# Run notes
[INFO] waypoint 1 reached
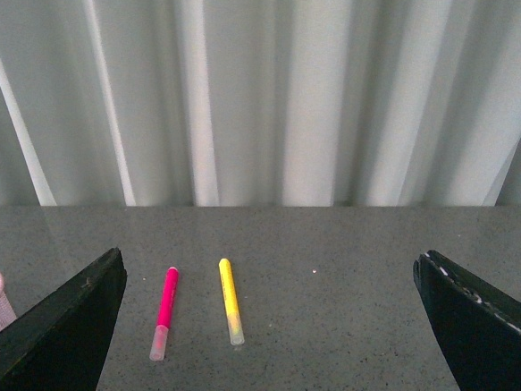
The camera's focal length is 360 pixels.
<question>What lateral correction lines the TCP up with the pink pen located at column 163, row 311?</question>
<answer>Left 3.8 inches.</answer>
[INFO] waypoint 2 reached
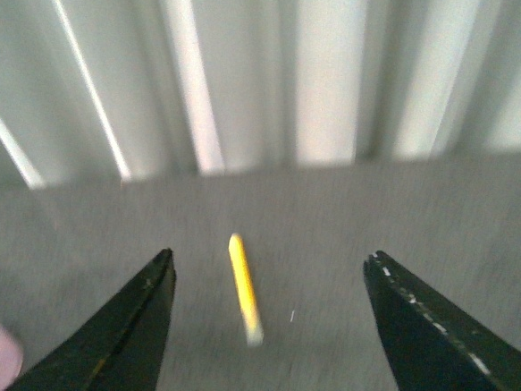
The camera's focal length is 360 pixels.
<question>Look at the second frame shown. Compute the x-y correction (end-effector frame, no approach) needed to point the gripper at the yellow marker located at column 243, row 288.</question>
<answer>Left 0.0 inches, down 9.0 inches.</answer>
